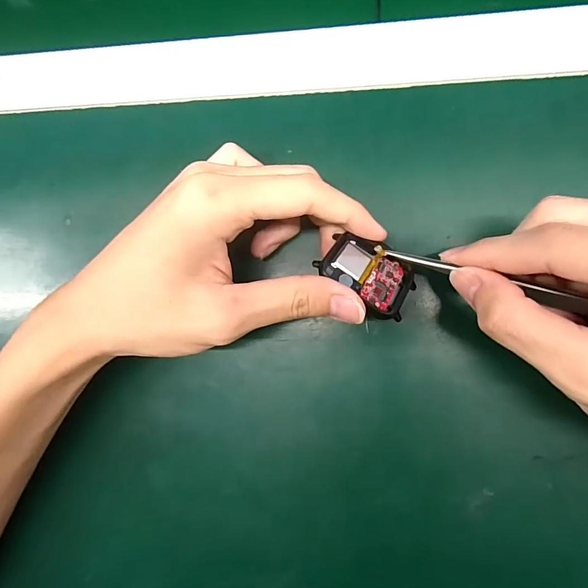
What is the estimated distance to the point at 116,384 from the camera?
227mm

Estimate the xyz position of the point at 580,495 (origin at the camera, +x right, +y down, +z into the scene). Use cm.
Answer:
(14.3, 9.9, 20.0)

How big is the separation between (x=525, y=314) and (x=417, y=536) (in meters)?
0.133

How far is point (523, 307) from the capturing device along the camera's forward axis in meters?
0.156

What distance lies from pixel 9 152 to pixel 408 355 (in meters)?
0.286

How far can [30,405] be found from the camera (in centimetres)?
19.1

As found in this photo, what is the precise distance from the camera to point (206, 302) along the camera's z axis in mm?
172

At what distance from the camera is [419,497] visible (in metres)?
0.214

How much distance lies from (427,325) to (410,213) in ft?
0.208

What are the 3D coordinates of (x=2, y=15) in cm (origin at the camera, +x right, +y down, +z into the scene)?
(-55.0, -52.7, 71.3)

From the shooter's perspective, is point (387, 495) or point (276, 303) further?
point (387, 495)

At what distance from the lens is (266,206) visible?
0.550 ft

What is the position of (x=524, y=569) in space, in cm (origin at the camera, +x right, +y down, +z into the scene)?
(11.5, 13.6, 20.5)

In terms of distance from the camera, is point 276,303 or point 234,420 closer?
point 276,303

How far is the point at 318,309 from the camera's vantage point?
0.180 meters

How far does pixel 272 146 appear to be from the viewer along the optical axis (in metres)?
0.225

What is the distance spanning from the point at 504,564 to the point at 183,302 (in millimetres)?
205

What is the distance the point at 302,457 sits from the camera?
0.725ft

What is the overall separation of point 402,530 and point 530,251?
15.7 cm

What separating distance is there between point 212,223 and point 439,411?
15.7cm
